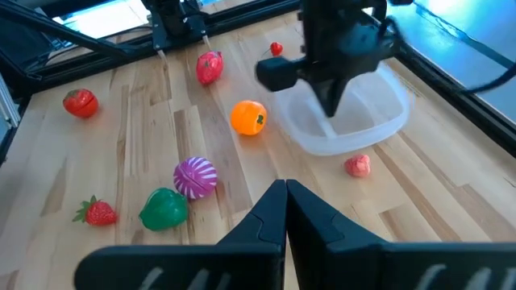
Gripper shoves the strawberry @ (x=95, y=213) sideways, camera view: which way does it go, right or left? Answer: Left
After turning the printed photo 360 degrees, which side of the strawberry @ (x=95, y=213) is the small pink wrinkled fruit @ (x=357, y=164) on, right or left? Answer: Right
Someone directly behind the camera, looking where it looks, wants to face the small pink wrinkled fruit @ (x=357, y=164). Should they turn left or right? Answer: Right
